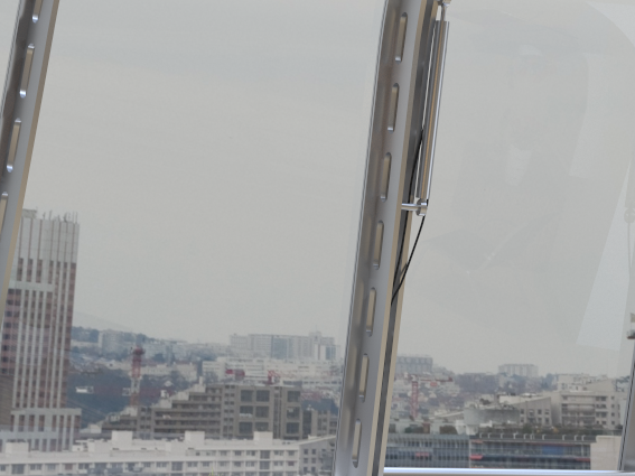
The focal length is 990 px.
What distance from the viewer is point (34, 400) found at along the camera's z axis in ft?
13.8

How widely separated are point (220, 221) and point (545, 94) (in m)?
1.60

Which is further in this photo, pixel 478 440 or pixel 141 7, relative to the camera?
pixel 478 440

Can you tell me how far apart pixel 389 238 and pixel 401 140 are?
1.35 ft

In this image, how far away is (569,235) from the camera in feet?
15.3

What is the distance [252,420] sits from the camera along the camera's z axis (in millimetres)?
4437

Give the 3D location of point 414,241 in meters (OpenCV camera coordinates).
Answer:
(0.44, 0.01, 4.49)

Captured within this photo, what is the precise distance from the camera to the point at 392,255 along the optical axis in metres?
4.14

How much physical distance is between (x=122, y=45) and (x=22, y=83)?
17.0 inches

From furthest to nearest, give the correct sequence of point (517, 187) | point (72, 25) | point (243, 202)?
point (517, 187) > point (243, 202) > point (72, 25)

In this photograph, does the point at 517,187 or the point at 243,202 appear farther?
the point at 517,187

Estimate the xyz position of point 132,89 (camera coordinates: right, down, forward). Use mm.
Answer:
(-766, -618, 4114)

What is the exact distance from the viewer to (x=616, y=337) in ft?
15.7

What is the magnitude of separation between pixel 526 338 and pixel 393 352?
77 centimetres

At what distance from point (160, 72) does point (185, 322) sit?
3.52 ft

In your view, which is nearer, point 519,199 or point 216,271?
point 216,271

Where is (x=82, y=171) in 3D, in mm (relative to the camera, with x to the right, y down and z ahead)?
(-974, -274, 4115)

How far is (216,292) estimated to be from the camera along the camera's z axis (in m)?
4.32

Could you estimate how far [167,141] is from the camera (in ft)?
13.7

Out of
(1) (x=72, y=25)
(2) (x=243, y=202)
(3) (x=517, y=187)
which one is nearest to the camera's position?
(1) (x=72, y=25)

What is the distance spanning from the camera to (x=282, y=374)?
4.44 meters

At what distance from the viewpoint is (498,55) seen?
176 inches

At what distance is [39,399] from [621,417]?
9.00 feet
